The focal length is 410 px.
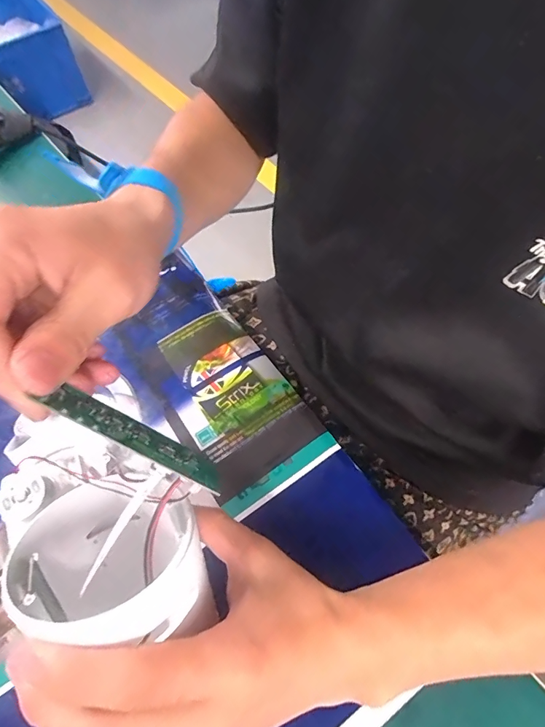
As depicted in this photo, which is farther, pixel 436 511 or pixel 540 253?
pixel 436 511

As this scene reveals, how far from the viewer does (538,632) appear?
0.685ft

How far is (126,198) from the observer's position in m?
0.201

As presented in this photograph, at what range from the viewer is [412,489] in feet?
1.256

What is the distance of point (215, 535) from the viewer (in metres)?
0.208

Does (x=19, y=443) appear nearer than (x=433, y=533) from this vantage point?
Yes

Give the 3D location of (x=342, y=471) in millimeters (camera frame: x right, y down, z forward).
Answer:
(50, 77, 293)

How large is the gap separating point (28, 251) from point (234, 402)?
18.7cm

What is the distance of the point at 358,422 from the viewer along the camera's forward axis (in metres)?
0.390

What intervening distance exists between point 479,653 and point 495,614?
22 millimetres

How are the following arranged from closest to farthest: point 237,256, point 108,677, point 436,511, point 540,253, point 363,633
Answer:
point 108,677
point 363,633
point 540,253
point 436,511
point 237,256

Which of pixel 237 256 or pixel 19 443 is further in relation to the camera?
pixel 237 256

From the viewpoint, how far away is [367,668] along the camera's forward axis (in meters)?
0.192

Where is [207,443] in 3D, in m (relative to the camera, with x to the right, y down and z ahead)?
(-0.048, 0.059, 0.300)

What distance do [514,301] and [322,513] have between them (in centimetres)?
18.5

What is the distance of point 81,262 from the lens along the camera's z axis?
0.161m

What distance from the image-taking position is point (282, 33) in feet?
0.827

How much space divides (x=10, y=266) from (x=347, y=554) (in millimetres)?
257

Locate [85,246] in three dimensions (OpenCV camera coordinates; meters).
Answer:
(-0.074, -0.046, 0.161)

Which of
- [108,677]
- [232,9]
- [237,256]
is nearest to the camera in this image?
[108,677]

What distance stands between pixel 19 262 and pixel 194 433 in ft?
0.590

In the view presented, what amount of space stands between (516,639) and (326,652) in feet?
0.340

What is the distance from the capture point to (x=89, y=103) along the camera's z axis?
6.205 feet
